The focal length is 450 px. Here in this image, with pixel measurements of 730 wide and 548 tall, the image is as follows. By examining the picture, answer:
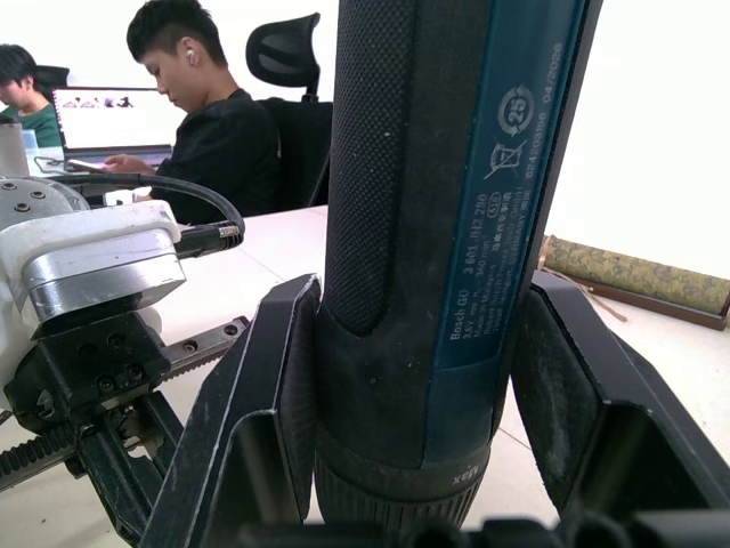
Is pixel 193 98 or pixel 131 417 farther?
pixel 193 98

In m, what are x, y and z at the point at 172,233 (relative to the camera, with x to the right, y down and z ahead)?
(-0.061, -0.012, 0.142)

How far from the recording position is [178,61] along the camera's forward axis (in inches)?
36.93

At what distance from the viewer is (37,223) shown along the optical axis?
0.387 ft

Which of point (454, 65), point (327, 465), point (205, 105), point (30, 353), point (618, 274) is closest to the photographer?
point (454, 65)

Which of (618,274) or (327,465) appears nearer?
(327,465)

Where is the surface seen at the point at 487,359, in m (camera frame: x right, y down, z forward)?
(0.020, 0.014, 0.072)

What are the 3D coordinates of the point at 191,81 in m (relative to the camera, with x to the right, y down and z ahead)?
(-0.374, -0.411, 0.957)

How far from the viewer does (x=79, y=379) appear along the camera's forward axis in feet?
0.438

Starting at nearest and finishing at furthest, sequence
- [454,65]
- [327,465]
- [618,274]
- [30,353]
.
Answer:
1. [454,65]
2. [327,465]
3. [30,353]
4. [618,274]

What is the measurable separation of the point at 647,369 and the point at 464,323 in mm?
26

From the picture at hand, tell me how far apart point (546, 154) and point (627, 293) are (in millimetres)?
482

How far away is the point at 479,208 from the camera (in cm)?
6.0

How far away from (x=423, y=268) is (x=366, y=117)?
2.2 centimetres

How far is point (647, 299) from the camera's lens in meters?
0.456

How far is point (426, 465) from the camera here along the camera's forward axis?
3.06 inches

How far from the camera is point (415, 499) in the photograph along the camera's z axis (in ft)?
0.264

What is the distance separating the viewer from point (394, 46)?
57mm

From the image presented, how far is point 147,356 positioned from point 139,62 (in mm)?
1032

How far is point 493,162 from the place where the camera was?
5.8 cm

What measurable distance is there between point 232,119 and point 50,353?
0.868 m

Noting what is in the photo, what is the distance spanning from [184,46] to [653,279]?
952 millimetres

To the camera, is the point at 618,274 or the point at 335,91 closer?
the point at 335,91
